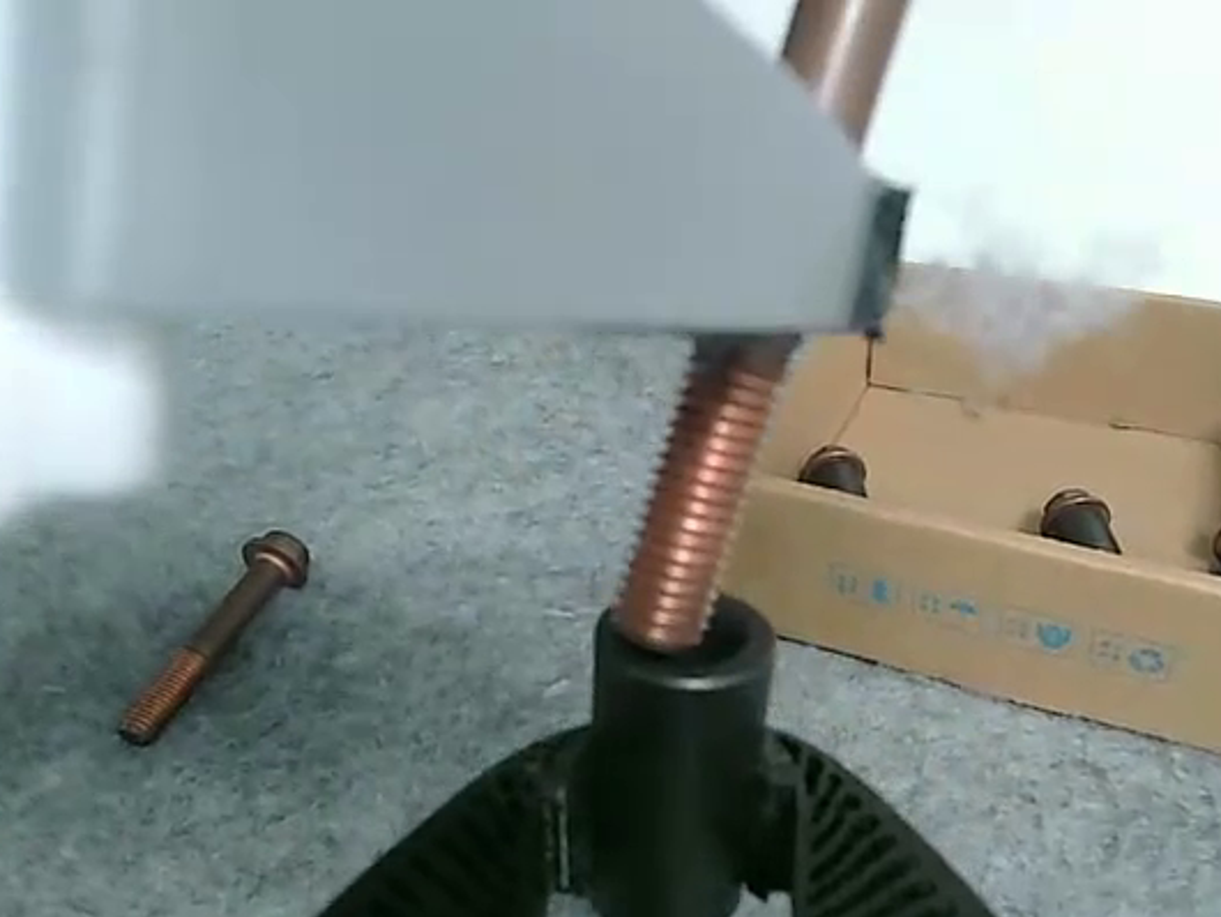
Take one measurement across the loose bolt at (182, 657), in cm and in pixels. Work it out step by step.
Actual span ~ 7.2 cm
Edge pixels: (120, 723), (297, 539)
Span in pixels = sqrt((297 - 120)**2 + (723 - 539)**2) = 255 px
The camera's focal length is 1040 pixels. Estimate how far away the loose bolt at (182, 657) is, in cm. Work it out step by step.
Distance = focal length * actual span / span in pixels = 1040 * 7.2 / 255 = 29.4 cm
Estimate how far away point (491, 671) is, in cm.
28.7
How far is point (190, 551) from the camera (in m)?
0.33
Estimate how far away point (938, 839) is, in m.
0.24
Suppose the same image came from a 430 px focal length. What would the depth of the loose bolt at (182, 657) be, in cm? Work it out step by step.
Distance = focal length * actual span / span in pixels = 430 * 7.2 / 255 = 12.1 cm
